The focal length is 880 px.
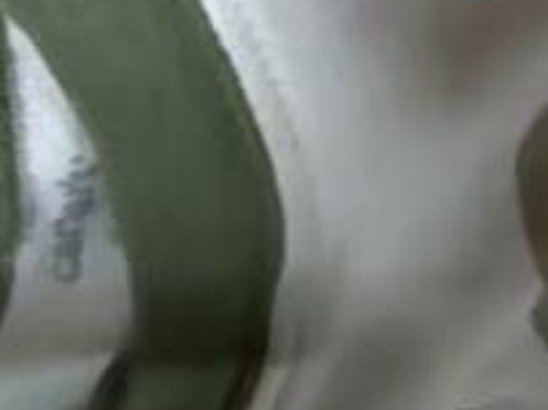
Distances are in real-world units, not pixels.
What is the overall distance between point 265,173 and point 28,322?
0.030 m

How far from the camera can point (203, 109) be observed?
0.296ft

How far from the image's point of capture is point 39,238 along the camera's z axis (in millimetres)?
90

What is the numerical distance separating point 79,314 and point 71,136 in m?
0.021

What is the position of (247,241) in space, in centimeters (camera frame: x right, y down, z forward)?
(-0.3, 0.4, 9.9)

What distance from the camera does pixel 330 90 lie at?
95 mm

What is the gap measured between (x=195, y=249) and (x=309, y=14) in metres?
0.028

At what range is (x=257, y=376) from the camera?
108mm

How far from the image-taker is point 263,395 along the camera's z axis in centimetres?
11.0

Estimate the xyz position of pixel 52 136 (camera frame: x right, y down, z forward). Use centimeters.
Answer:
(-2.2, -0.7, 8.5)

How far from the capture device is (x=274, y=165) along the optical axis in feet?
0.316

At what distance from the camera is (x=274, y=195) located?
98mm

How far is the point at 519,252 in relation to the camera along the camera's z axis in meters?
0.114

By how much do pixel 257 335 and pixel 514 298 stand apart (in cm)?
3.5

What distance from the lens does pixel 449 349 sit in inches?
4.63

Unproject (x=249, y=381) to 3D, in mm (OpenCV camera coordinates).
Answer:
(-3, 21, 109)
